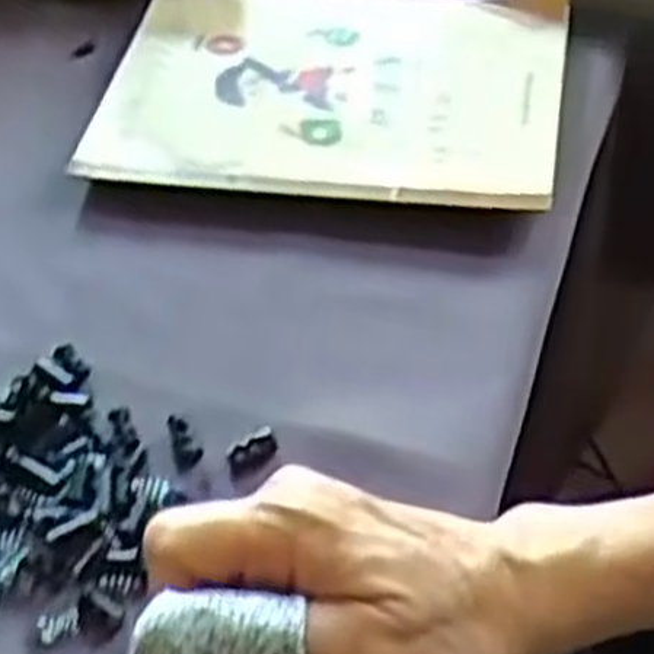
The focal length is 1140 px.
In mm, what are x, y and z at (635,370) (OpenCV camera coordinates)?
(220, 31, 818)

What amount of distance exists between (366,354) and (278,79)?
0.161 meters

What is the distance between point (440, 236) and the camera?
46.9 centimetres

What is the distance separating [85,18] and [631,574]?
0.415 meters

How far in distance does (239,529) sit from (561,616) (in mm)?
95

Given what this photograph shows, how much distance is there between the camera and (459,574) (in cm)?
31.2

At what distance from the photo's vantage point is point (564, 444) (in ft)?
2.651

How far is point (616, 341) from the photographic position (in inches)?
30.72

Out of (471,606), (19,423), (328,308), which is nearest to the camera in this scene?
(471,606)

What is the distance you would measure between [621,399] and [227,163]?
417 mm

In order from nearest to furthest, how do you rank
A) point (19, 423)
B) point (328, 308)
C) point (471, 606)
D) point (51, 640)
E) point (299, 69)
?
1. point (471, 606)
2. point (51, 640)
3. point (19, 423)
4. point (328, 308)
5. point (299, 69)

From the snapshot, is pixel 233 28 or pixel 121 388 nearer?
pixel 121 388

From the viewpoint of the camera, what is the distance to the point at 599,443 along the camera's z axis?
813 millimetres

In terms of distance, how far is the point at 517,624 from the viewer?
12.49 inches

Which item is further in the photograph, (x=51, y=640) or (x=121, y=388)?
(x=121, y=388)

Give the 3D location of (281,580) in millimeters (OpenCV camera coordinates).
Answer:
(-12, 66, 303)

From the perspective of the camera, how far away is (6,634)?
0.372 metres

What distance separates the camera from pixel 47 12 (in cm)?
60.3

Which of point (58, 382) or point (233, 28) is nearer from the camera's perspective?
point (58, 382)

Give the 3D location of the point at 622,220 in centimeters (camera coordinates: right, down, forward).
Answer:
(16.5, -5.9, 63.6)

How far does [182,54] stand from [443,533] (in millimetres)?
311

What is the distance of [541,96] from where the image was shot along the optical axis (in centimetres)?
51.5

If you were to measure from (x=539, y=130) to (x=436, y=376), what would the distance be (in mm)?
136
